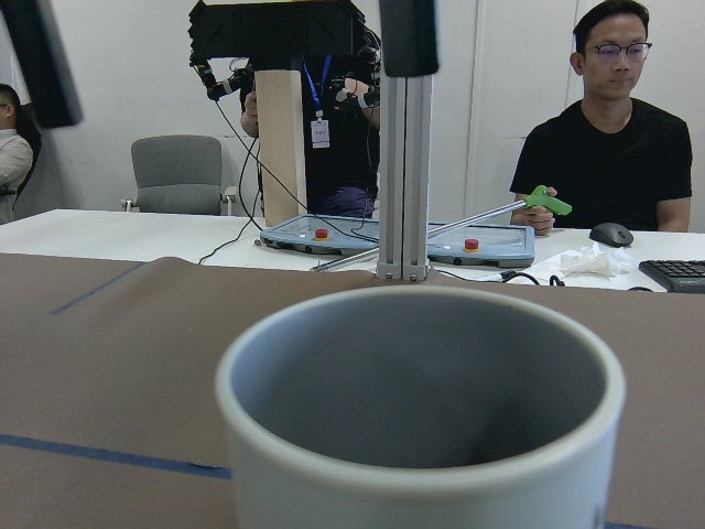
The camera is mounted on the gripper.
> Is pixel (537,38) further away from the camera than pixel (567,123)? (Y/N)
Y
> Next: pixel (499,368) or pixel (302,184), which is closer to the camera?
pixel (499,368)
> Say the depth of pixel (30,248). Report lengths in metres. Roughly is fine. Just the number.
1.2
> If you measured straight from pixel (30,248) to pixel (499,368) with a ruler, what would you get? Report lengths in metres. Roughly is fine. Just the number.
1.3
> From where this photo was taken, how far away is pixel (114,243)? Report lengths in metres. Roughly is fine. Just the number.
1.2
> How much distance lies between pixel (537,38) and pixel (567,123), point to point? Report lengths in metres. Roughly is fine. Just the number.
1.0
> What's the distance between pixel (302,184) and pixel (114,243)? Report lengths in metres. Roughly is fine. Just the number.
0.5
